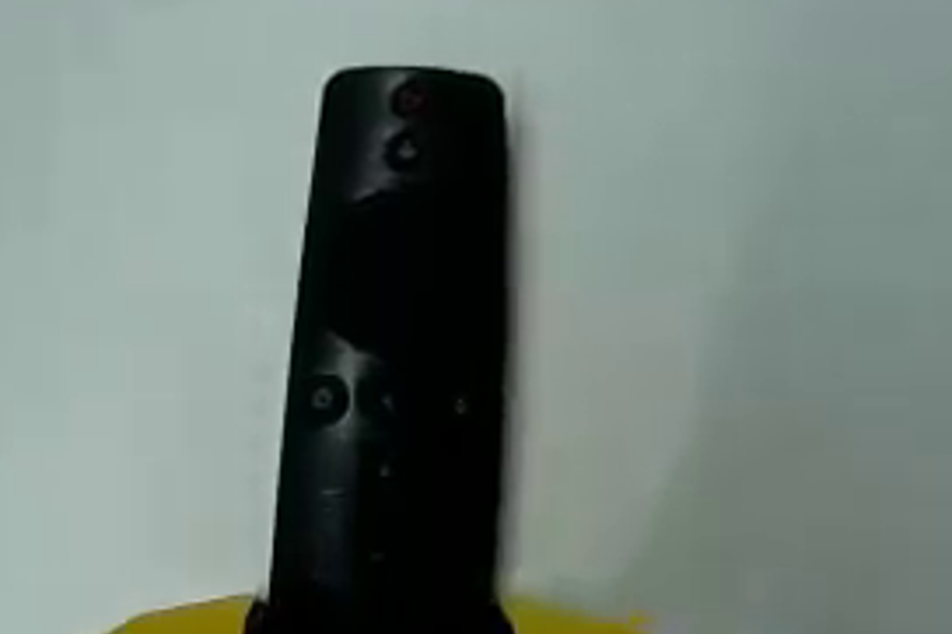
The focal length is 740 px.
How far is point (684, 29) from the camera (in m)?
0.165
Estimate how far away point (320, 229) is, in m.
0.127
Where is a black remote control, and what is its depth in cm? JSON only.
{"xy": [376, 614], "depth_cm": 10.3}
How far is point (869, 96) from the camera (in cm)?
15.7
